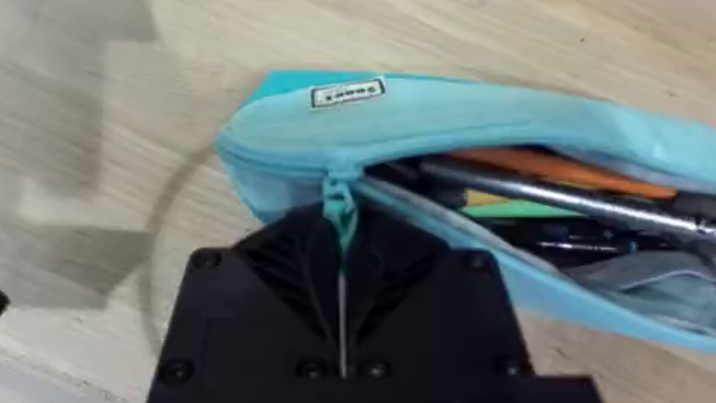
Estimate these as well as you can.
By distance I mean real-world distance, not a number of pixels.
I'd like to know the distance between point (222, 254) and point (172, 388).
Answer: 4.9 cm
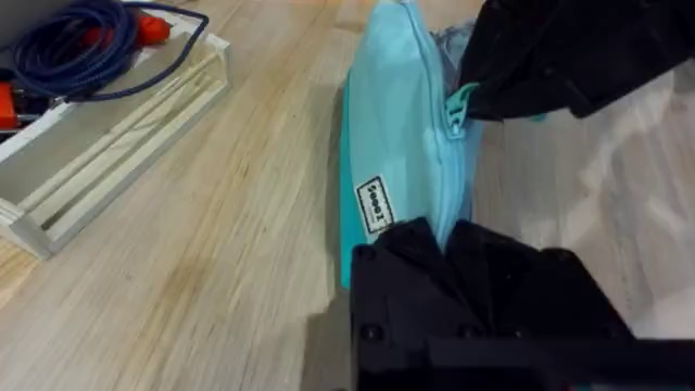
I'd like to know the distance between point (65, 183) and point (335, 111).
Answer: 19.7 cm
